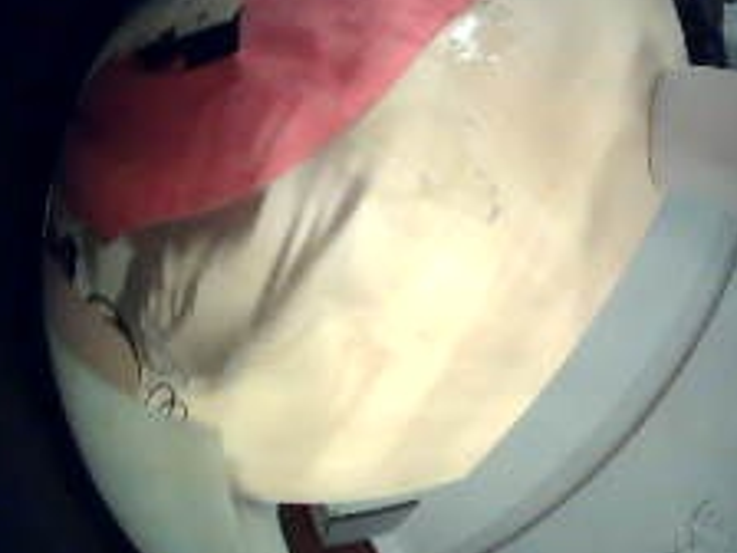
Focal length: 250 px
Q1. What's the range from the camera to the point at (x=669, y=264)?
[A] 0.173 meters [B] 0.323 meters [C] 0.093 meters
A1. B

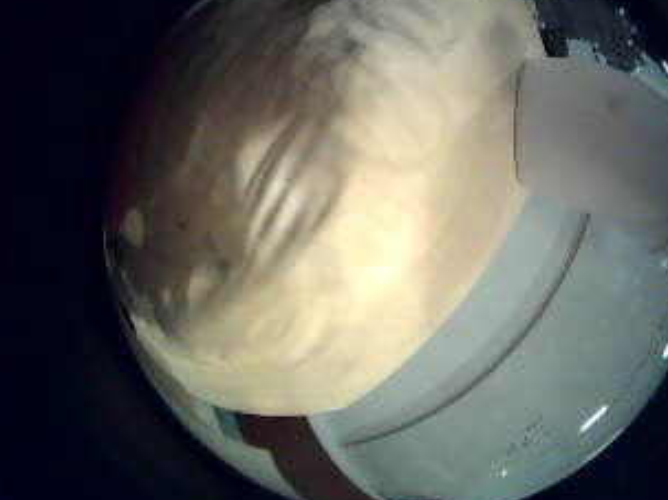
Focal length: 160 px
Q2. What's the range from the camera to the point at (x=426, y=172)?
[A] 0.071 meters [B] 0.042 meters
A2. A

